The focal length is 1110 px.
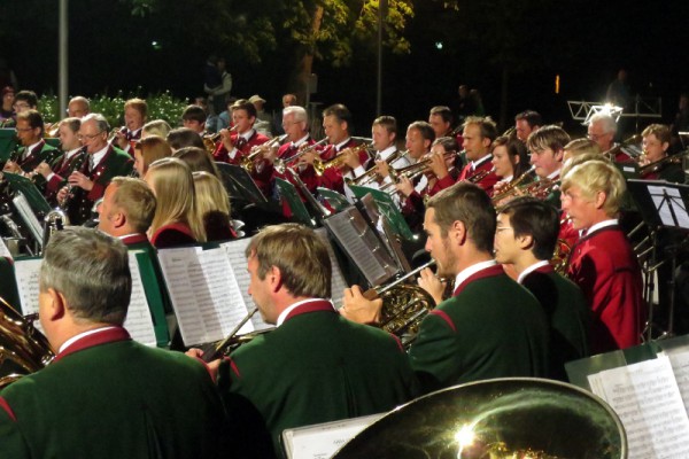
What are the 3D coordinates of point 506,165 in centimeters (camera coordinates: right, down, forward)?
(127, -50, 867)

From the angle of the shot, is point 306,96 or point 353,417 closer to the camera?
point 353,417

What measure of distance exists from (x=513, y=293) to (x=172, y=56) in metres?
23.9

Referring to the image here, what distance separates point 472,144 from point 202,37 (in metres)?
13.5

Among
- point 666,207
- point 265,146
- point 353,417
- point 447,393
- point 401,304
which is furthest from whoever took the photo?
point 265,146

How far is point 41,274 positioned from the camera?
2934mm

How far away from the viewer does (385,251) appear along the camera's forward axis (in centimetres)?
599

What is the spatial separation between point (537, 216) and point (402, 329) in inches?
34.2

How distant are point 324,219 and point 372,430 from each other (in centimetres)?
321

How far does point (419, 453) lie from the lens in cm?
256

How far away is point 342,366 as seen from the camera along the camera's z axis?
3330 millimetres

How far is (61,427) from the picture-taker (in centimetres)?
275

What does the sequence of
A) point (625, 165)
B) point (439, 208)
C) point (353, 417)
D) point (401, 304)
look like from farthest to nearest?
point (625, 165) → point (401, 304) → point (439, 208) → point (353, 417)

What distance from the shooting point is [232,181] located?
9438mm

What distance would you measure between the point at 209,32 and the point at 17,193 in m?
13.5

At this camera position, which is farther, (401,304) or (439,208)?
(401,304)

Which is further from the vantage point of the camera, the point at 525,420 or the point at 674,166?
the point at 674,166

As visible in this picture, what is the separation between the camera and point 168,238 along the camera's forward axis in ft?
18.4

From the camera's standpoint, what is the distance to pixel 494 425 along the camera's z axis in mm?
2578

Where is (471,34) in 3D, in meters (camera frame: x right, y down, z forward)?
(3.47, -5.32, 30.22)

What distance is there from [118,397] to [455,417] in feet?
2.86

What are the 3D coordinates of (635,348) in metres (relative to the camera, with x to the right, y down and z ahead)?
(0.80, 0.33, 3.05)

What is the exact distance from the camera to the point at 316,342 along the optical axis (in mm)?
3316
